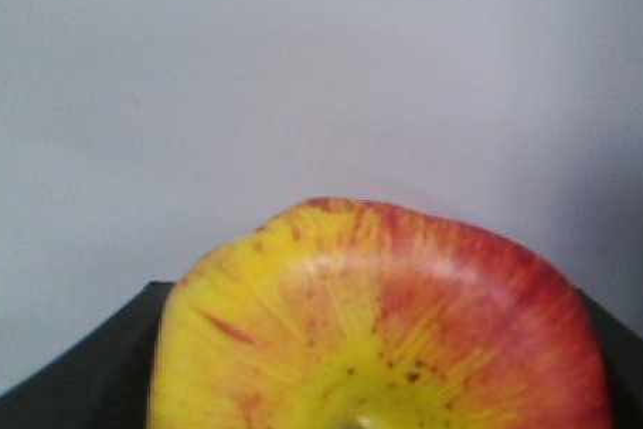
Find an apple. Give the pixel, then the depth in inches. (384,373), 3.6 inches
